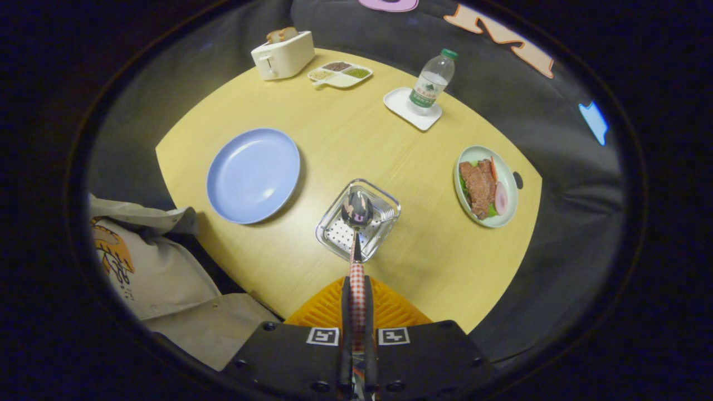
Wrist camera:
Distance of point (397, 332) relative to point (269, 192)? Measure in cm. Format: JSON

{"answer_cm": 33}

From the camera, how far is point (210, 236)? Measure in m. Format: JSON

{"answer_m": 0.30}

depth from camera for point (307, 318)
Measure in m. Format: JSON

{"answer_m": 0.08}

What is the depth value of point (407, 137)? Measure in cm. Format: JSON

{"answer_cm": 36}

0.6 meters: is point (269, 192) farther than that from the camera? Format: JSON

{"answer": false}

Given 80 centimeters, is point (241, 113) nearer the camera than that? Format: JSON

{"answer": true}

